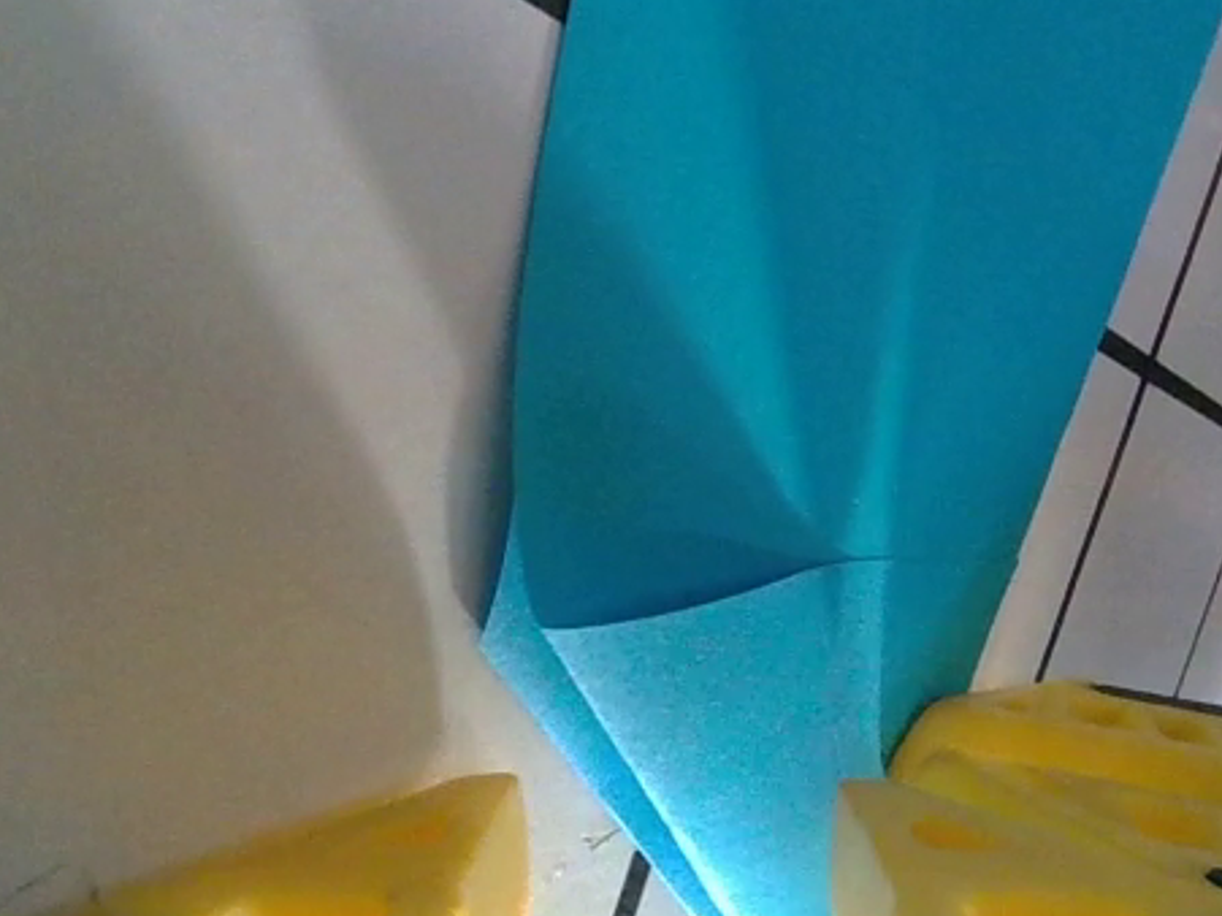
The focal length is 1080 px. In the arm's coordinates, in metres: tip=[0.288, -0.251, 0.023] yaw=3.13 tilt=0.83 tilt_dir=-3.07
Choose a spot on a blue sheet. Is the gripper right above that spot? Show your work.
Blue sheet: at (890, 36)
Spot straight below the gripper: (578, 763)
Offset right in the picture ~ 0.040 m
Offset up in the picture ~ 0.063 m
Picture right, in the arm's axes = (cos(yaw), sin(yaw)) = (cos(3.13), sin(3.13)) = (-1.000, 0.012)
Picture up, in the arm's axes = (-sin(yaw), cos(yaw)) = (-0.012, -1.000)
Move = offset right * picture right + offset up * picture up = 0.040 * (-1.000, 0.012) + 0.063 * (-0.012, -1.000) = (-0.041, -0.063) m
New position = tip + move = (0.288, -0.251) + (-0.041, -0.063) = (0.247, -0.314) m
Distance to move = sqrt((-0.041)**2 + (-0.063)**2) = 0.075 m
Lined up (within 0.02 m)? 0.075 >= 0.02, so no
